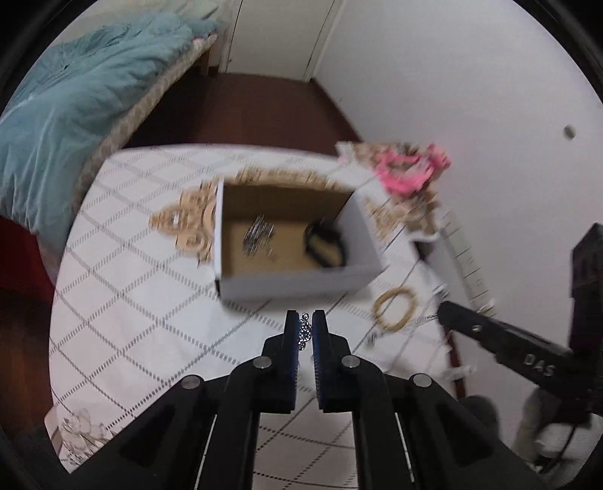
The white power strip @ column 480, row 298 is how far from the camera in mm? 654mm
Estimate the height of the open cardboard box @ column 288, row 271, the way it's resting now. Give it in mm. 70mm
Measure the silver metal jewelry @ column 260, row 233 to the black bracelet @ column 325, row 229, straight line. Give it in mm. 87mm
